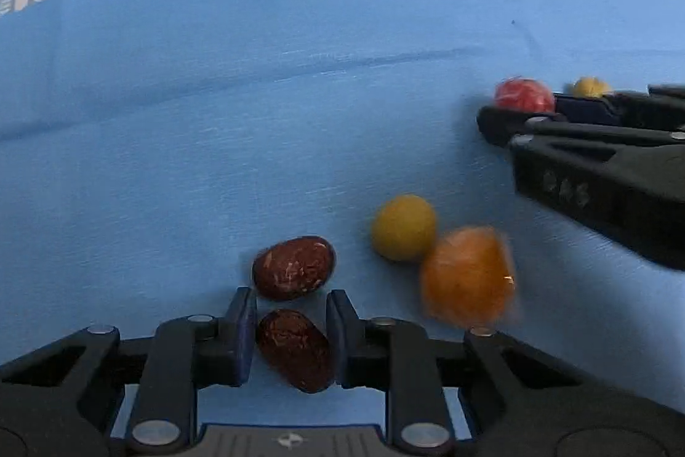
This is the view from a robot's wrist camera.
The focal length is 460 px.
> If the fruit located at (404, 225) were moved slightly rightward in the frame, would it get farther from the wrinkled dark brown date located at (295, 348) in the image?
yes
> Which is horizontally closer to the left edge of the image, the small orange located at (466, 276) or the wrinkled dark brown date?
the wrinkled dark brown date
